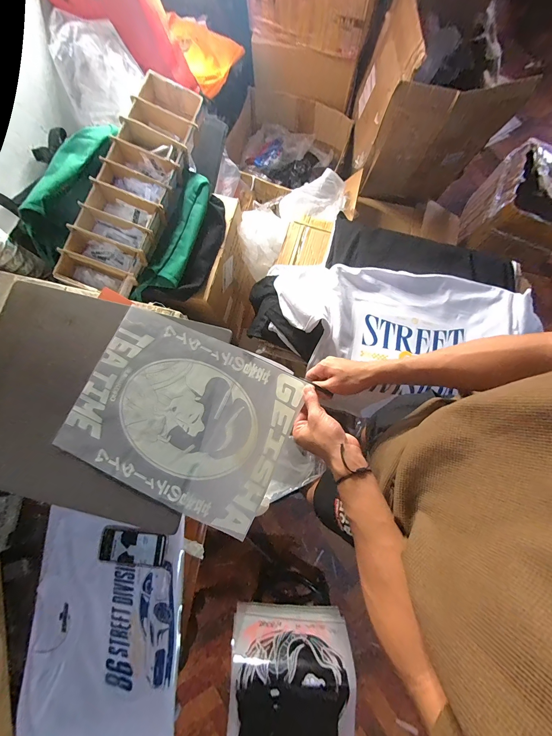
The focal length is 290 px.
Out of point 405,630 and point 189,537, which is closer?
point 405,630

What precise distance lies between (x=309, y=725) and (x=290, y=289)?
3.750 feet

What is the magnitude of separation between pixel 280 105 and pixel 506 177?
109.5 cm

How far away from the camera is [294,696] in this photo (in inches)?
28.69

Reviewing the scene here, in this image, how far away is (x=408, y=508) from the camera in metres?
0.368

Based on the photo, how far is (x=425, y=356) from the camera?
1.515 ft

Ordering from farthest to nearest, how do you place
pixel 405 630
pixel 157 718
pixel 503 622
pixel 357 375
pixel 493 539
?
pixel 157 718 → pixel 357 375 → pixel 405 630 → pixel 493 539 → pixel 503 622

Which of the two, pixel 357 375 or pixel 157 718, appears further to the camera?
pixel 157 718

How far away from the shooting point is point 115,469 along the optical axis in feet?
1.697

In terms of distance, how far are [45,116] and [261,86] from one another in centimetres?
100.1

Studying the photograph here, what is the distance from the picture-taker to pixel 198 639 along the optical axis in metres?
1.198

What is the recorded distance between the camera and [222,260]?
2.888 ft

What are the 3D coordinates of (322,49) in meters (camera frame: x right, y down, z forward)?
(0.190, -1.304, 1.184)

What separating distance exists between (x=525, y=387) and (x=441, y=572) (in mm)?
199

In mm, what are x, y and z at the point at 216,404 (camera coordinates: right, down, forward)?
(-111, 68, 541)

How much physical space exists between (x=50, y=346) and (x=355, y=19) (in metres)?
1.565

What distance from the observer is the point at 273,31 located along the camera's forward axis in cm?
121.0

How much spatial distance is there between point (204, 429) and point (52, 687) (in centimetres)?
73.4

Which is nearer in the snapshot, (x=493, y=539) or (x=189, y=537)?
(x=493, y=539)

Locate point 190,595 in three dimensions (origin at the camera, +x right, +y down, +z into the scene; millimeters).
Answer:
(-213, 565, 716)

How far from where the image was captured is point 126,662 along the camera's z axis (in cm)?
69.4

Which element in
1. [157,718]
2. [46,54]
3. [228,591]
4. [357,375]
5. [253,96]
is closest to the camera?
[357,375]

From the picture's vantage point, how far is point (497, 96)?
2.857 feet
